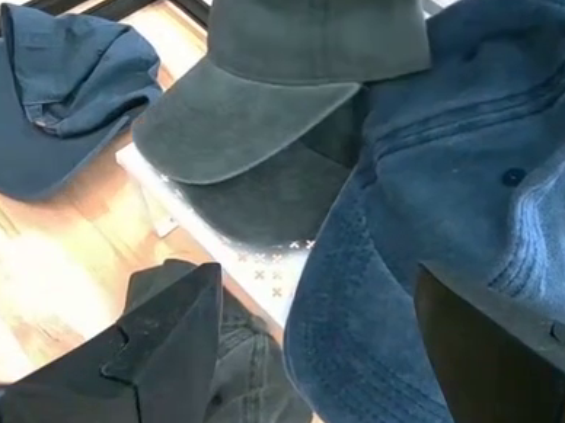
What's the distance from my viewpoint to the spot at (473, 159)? About 20.7 centimeters.
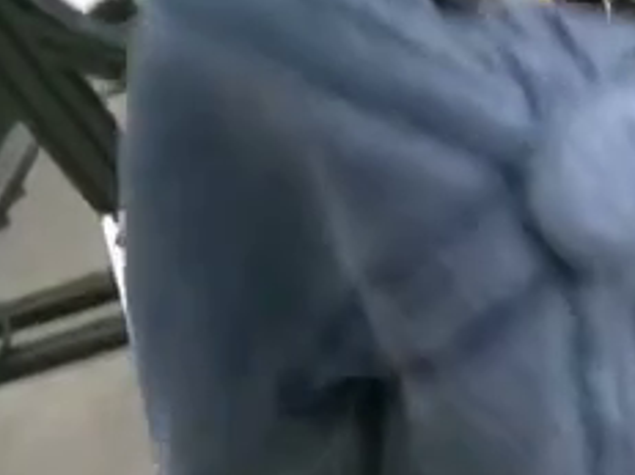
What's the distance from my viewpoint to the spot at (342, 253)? About 9.7 centimeters.
